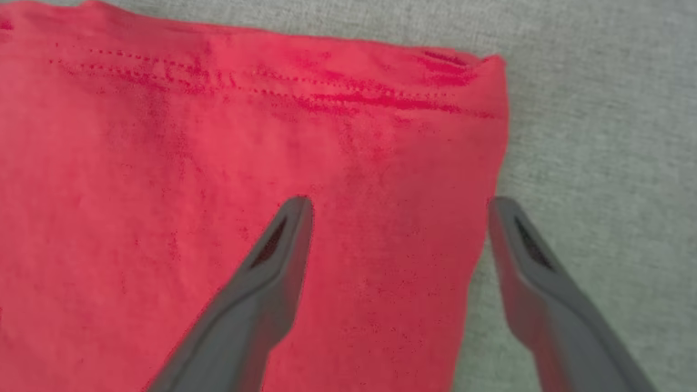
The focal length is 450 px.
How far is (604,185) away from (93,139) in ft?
0.57

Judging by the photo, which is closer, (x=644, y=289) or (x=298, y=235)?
(x=298, y=235)

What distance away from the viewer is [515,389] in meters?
0.12

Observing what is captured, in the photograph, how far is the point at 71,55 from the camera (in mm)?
167

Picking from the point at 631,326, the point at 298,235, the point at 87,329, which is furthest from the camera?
the point at 87,329

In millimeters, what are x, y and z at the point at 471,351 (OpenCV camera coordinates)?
(37, 47, 131)

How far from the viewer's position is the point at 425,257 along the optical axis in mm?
136

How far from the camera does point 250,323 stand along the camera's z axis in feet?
0.25

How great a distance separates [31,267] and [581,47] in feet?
0.66

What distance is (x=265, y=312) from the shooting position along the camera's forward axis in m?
0.08

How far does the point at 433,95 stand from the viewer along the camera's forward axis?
146 mm

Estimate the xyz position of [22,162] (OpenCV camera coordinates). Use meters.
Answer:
(-0.117, -0.012, 0.169)

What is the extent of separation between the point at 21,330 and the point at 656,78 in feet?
0.74

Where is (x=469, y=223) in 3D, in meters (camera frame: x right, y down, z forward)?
(0.038, 0.009, 0.137)

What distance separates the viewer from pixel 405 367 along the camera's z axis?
13.1 cm

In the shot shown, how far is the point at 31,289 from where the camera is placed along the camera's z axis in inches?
6.11

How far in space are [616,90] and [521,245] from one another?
8.9cm

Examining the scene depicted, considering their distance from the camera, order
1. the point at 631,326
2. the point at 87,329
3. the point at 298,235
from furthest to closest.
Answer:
the point at 87,329, the point at 631,326, the point at 298,235

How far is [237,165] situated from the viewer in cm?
15.4

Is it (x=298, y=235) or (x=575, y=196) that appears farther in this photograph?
(x=575, y=196)

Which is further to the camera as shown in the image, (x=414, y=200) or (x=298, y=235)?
(x=414, y=200)

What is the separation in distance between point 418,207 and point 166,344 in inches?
3.55

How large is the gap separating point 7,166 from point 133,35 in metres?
0.07
